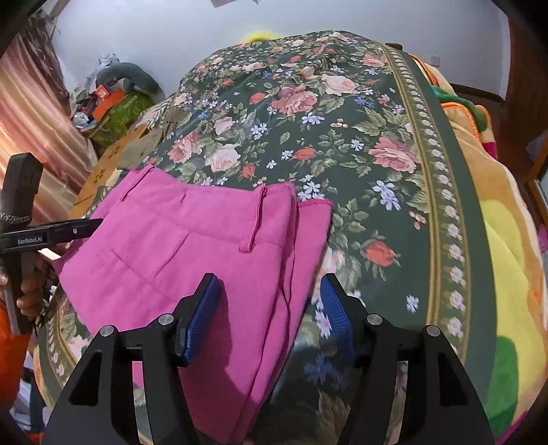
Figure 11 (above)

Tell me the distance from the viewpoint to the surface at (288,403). Somewhere near 8.1 centimeters.
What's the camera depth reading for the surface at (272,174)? Depth: 20.7 centimeters.
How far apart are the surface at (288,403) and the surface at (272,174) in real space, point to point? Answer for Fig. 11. About 19.2 centimeters, straight-line.
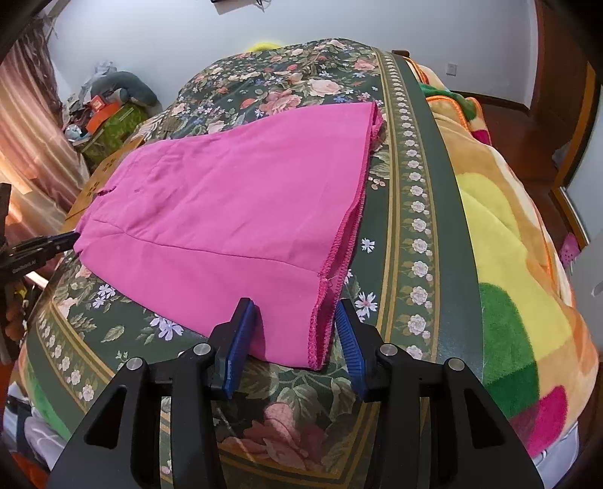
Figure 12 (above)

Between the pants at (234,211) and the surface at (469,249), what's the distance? My estimate is 17.2 centimeters.
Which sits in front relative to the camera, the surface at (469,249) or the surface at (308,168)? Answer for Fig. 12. The surface at (469,249) sits closer.
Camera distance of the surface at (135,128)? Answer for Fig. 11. That's 80.8 centimeters.
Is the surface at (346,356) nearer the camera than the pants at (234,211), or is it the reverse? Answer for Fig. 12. The surface at (346,356) is nearer the lens.
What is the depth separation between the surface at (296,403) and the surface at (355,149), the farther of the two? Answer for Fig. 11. The gap is 10.5 centimeters.
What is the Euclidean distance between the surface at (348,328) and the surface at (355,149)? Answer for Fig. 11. Roughly 17.1 centimeters.
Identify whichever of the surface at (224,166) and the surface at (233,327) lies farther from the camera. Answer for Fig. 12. My answer is the surface at (224,166).
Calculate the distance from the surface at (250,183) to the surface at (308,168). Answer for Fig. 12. Looks like 4.8 centimeters.
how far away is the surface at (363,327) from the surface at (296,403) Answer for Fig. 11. Looks like 5.7 centimeters.
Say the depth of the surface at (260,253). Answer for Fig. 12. Roughly 13.4 centimeters from the viewpoint.
